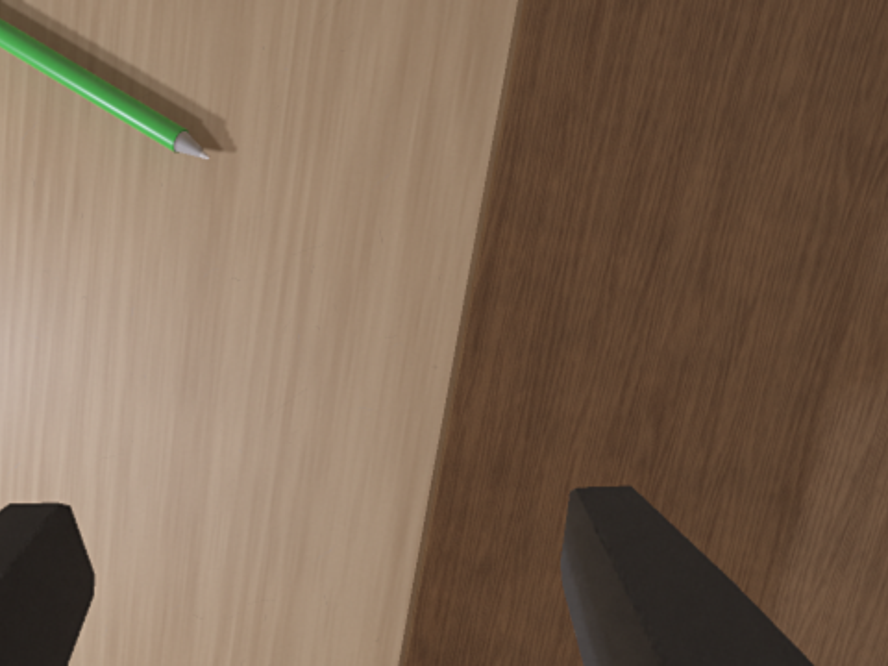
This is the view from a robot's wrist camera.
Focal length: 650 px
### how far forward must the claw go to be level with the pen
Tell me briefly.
Approx. 221 mm.

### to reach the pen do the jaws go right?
No.

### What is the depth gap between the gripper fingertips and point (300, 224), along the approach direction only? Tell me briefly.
Around 191 mm to go.

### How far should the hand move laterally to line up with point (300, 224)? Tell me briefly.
23 mm to the left, more or less.

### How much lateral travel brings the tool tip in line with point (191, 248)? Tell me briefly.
Roughly 71 mm to the left.

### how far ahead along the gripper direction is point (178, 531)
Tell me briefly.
About 157 mm.

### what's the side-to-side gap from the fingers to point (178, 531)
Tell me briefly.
Something like 83 mm to the left.

